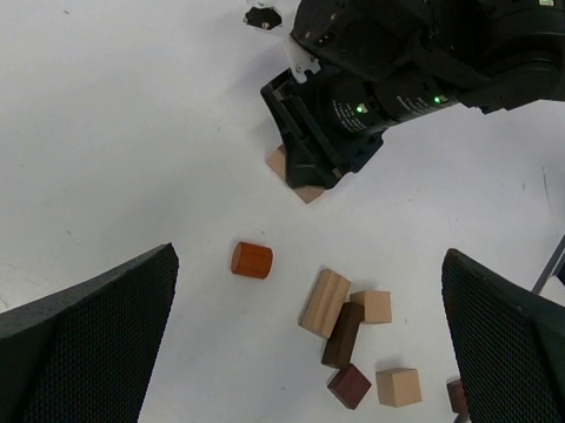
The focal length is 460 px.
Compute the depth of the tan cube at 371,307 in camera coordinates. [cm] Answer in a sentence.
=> The camera sees the tan cube at 371,307 at a depth of 44.0 cm.
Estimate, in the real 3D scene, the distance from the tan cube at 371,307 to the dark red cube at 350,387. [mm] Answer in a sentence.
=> The vector from the tan cube at 371,307 to the dark red cube at 350,387 has a length of 75 mm.
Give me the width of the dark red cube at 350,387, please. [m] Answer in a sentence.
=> The width of the dark red cube at 350,387 is 0.032 m.
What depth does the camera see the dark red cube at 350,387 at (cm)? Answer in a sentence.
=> The z-distance from the camera to the dark red cube at 350,387 is 42.3 cm.
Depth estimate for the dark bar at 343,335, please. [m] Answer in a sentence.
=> The distance between the lens and the dark bar at 343,335 is 0.422 m.
